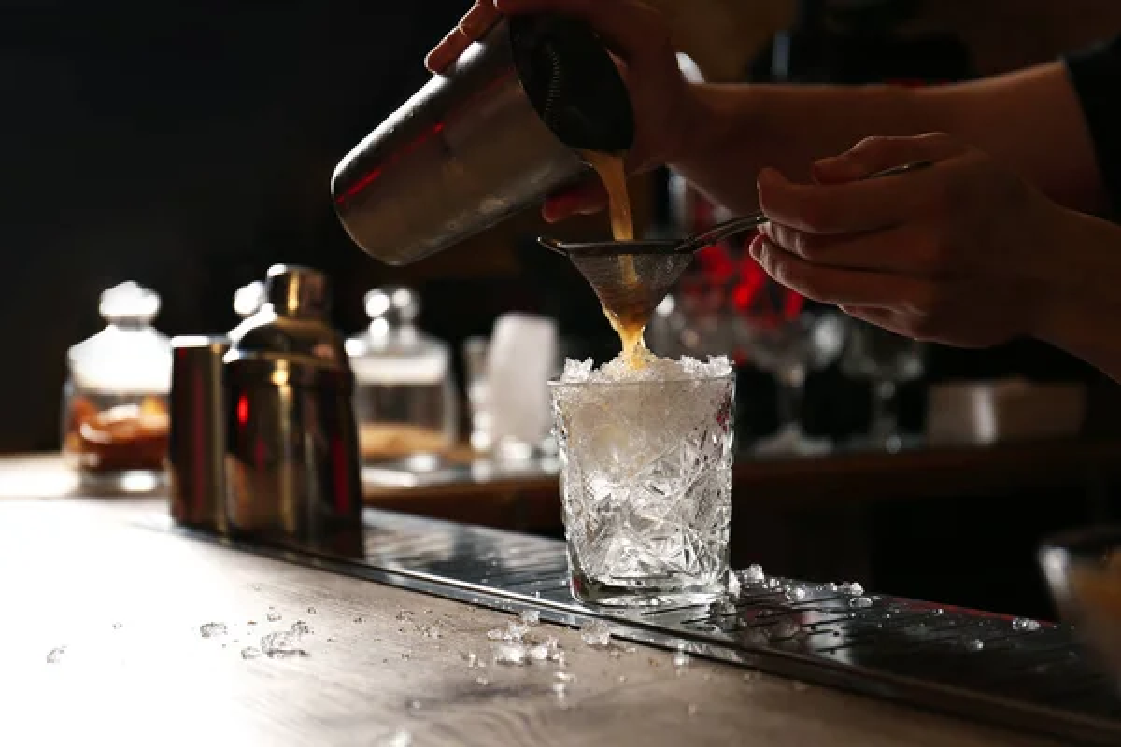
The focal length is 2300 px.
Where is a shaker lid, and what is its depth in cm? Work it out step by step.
Pixel: (290, 324)
Endpoints: (255, 368), (326, 275)
Apparent size = √((326 − 255)² + (368 − 275)²) = 117 px
True size ≈ 7.1 cm
Distance = focal length × true size ÷ apparent size = 2300 × 7.1 ÷ 117 = 139.6 cm
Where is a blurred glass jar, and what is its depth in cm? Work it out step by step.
Pixel: (120, 396)
Endpoints: (111, 490), (129, 282)
Apparent size = √((129 − 111)² + (490 − 282)²) = 209 px
True size ≈ 17.5 cm
Distance = focal length × true size ÷ apparent size = 2300 × 17.5 ÷ 209 = 192.6 cm
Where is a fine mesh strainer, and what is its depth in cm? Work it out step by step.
Pixel: (654, 262)
Endpoints: (587, 281), (927, 165)
Apparent size = √((927 − 587)² + (281 − 165)²) = 359 px
True size ≈ 17.3 cm
Distance = focal length × true size ÷ apparent size = 2300 × 17.3 ÷ 359 = 110.8 cm
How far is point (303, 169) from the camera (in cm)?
252.7
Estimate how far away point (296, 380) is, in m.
1.367
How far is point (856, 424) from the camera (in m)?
2.355
